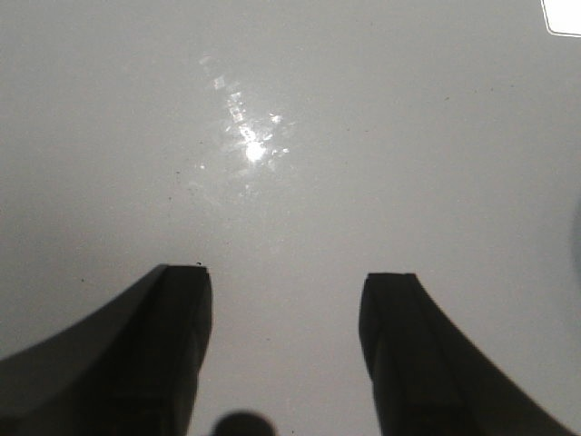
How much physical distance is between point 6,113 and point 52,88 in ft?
0.12

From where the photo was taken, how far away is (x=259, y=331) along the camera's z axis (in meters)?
0.28

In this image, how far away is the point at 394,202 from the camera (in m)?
0.32

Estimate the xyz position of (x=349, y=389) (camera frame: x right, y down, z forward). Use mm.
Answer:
(35, 115, 270)

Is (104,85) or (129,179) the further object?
(104,85)

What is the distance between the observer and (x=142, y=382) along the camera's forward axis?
0.08m

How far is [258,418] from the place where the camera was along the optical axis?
0.26 metres

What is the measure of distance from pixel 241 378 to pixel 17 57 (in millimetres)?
302

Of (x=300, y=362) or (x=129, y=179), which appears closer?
(x=300, y=362)

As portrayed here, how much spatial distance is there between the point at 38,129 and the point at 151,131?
0.268 ft

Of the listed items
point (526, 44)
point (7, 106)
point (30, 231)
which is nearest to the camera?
point (30, 231)

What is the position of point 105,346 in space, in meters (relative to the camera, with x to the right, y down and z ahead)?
(-0.032, 0.026, 0.077)

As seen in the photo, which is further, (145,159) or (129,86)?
(129,86)

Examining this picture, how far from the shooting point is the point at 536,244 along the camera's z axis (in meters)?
0.31

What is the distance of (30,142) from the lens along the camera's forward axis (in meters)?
0.33

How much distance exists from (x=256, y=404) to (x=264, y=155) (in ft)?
0.55

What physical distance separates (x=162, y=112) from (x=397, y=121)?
18.2cm

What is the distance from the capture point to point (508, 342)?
0.28 metres

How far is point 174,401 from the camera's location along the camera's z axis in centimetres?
7.8

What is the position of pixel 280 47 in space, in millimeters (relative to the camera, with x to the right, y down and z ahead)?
(-9, -125, 373)

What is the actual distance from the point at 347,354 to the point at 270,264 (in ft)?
0.24

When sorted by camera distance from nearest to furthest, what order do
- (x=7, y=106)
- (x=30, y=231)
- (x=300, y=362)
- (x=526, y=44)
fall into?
1. (x=300, y=362)
2. (x=30, y=231)
3. (x=7, y=106)
4. (x=526, y=44)

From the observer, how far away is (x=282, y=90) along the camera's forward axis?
0.35 metres
